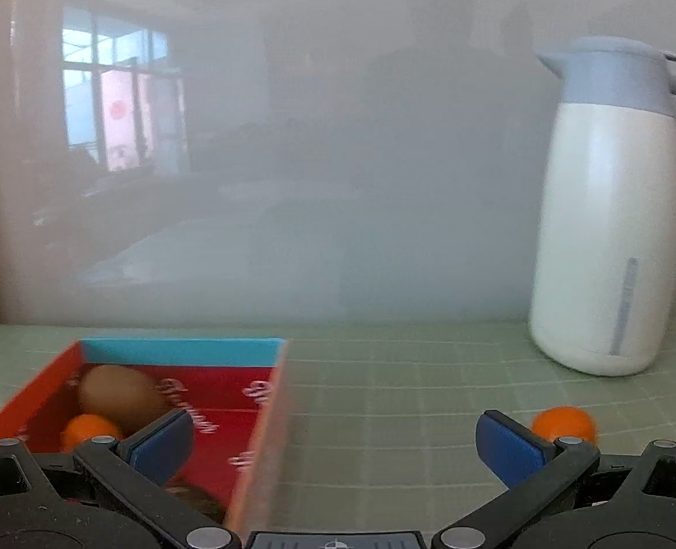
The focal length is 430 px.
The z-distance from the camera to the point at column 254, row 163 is 0.410 meters.
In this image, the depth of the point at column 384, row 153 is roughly 0.393 meters.
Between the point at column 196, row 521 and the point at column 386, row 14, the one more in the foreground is the point at column 196, row 521.
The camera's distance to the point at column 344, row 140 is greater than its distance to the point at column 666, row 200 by 0.143 meters.
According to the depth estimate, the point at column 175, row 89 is 0.395 meters from the camera.
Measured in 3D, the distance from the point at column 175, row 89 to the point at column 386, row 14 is 0.220 meters.
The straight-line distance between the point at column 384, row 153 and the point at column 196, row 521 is 0.371 meters.
